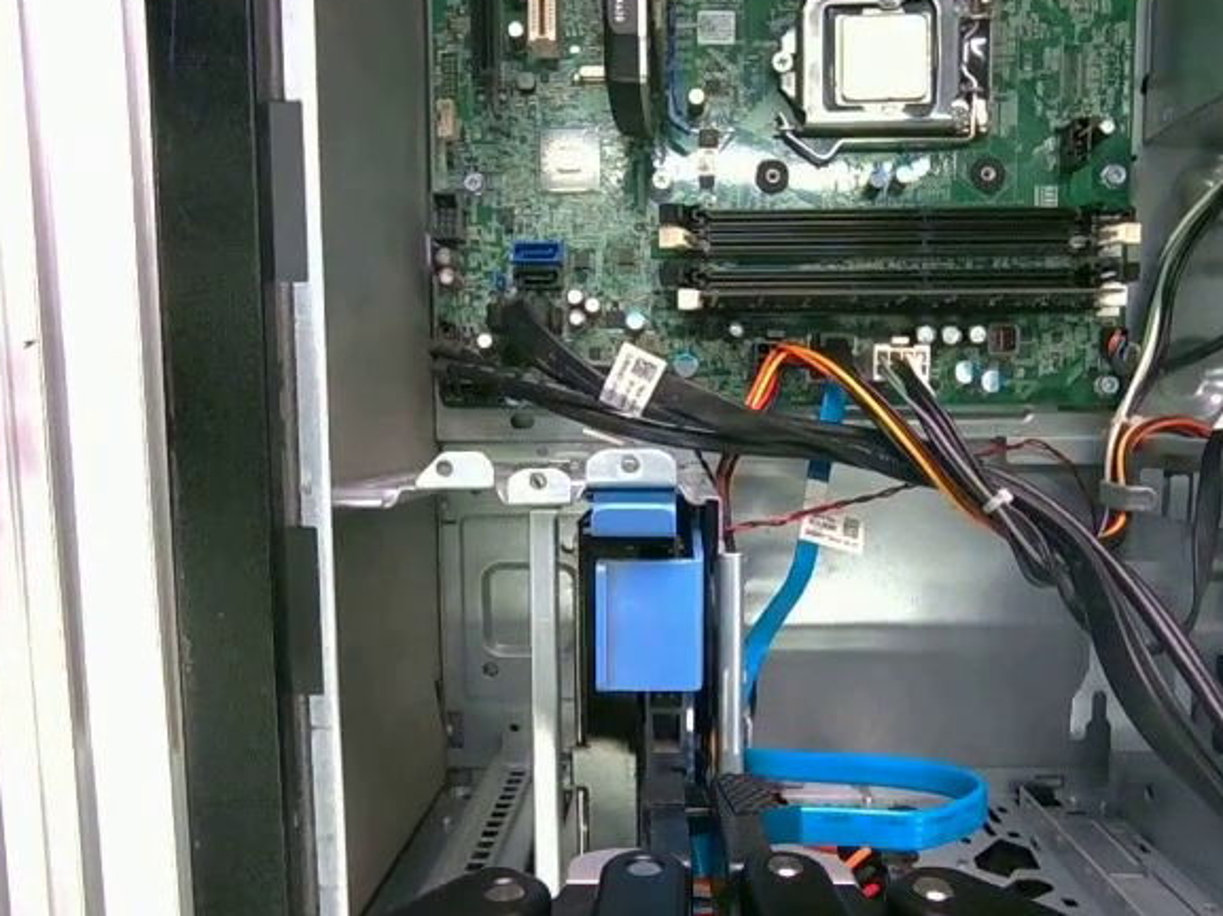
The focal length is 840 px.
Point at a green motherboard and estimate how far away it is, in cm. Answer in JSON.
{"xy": [535, 164], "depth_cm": 29.8}
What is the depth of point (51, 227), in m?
0.324
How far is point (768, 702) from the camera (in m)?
0.330
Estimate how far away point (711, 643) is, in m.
0.175
